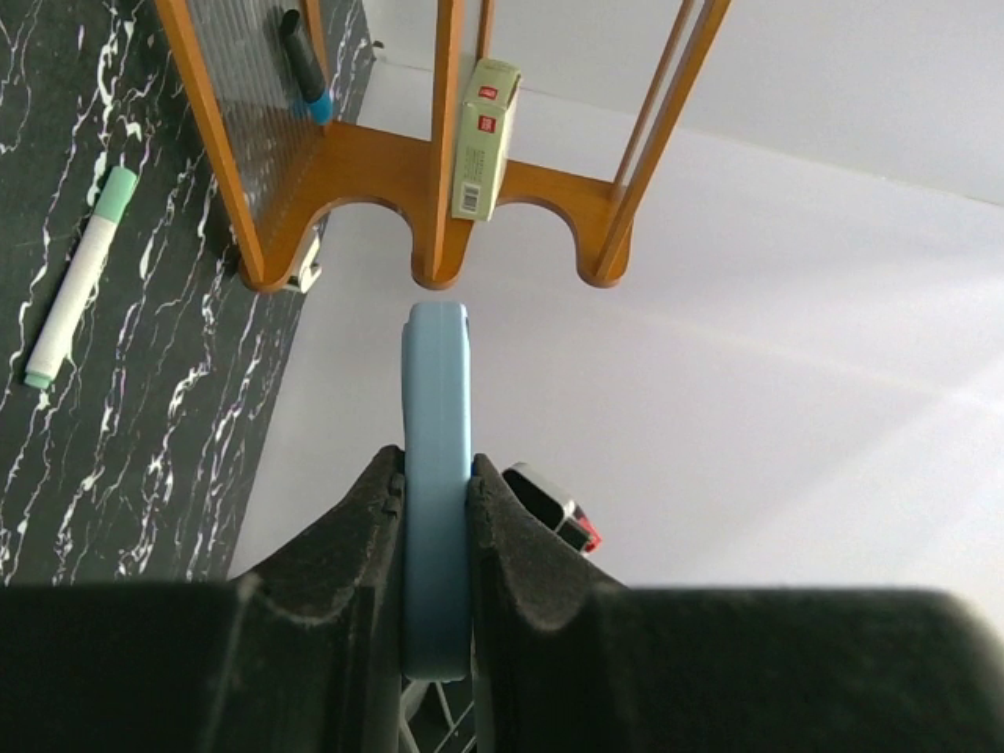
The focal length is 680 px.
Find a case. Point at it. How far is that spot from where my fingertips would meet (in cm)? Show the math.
Where the fingertips would meet: pixel (435, 463), depth ≈ 14.9 cm
Case: pixel (435, 408), depth ≈ 12.8 cm
Ahead = object depth − fingertip depth = 12.8 − 14.9 = -2.1 cm
Right of the fingertips ≈ 0.0 cm
Down from the fingertips ≈ -1.3 cm
Distance = √(ahead² + right² + down²) = √((-2.1)² + 0.0² + (-1.3)²) = 2.5 cm
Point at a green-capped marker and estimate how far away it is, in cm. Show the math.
Location: (76, 283)
Edges: (35, 388), (129, 169)
Size in pixels = √((129 − 35)² + (388 − 169)²) = 238 px
Physical size ≈ 12.4 cm
Depth = focal length × physical size ÷ size in pixels = 680 × 12.4 ÷ 238 = 35.4 cm
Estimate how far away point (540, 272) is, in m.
0.793
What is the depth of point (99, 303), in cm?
37.4
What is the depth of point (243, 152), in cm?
47.4
